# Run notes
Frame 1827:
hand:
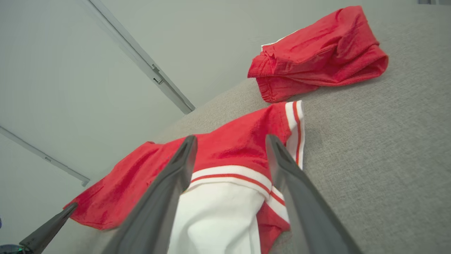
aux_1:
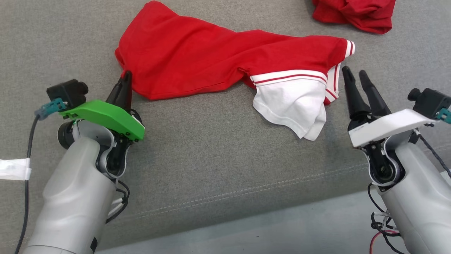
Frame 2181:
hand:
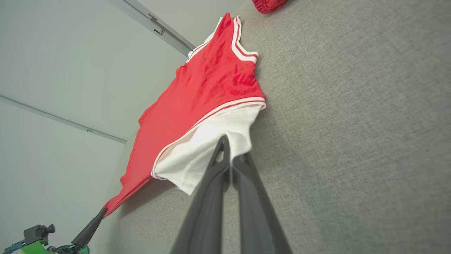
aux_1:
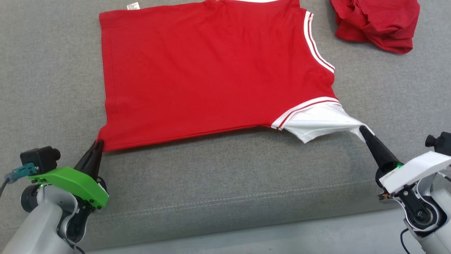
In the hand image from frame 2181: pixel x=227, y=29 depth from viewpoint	298 millimetres
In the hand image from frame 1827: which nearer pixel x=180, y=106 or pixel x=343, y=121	Pixel x=343, y=121
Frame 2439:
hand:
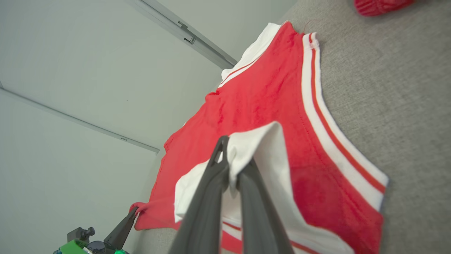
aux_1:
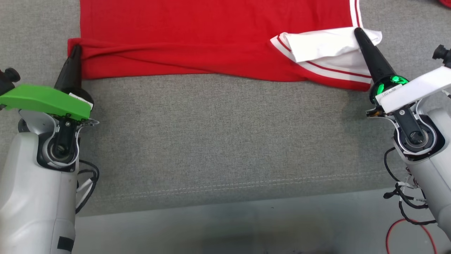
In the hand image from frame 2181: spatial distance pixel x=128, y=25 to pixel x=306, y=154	785 millimetres
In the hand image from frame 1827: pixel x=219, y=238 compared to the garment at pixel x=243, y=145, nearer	Pixel x=219, y=238
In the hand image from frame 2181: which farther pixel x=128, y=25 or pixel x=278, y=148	Pixel x=128, y=25
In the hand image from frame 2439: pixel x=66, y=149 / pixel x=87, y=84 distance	557 millimetres
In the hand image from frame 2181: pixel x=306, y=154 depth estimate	138 millimetres
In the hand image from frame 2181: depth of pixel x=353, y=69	130 millimetres
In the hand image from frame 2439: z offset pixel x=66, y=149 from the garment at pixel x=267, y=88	880 millimetres
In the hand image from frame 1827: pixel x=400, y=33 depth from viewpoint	209 millimetres
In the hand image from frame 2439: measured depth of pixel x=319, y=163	113 millimetres
